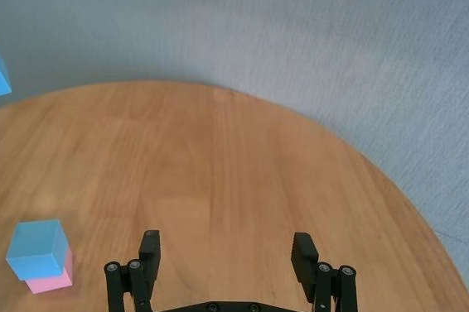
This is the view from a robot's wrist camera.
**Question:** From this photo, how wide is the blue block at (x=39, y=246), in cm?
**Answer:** 4.2

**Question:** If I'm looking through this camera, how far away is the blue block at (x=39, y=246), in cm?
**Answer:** 22.7

